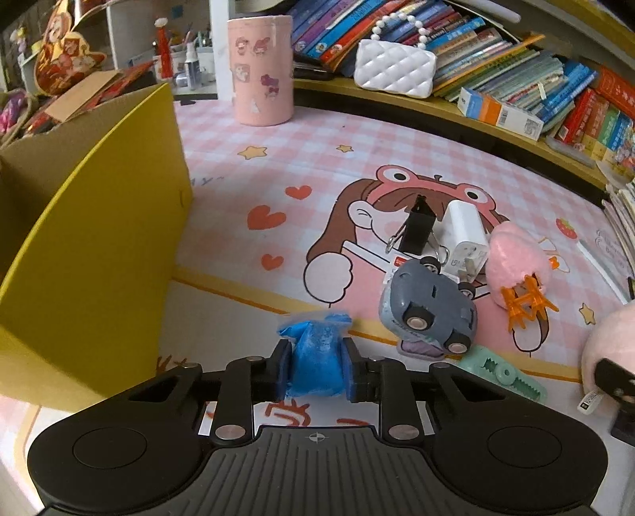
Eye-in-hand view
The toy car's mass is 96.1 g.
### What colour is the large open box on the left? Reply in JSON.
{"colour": "yellow"}

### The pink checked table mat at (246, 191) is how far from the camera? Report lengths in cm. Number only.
28.4

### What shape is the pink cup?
The pink cup is roughly cylindrical.

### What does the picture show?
A black gripper holds a small blue packet over a pink cartoon-patterned mat with a toy car, a charger plug and other small items, with books on a shelf behind.

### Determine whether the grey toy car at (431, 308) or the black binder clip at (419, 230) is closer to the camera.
grey toy car

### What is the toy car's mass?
The toy car's mass is 96.1 g.

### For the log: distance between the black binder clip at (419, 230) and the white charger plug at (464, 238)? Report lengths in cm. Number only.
3.8

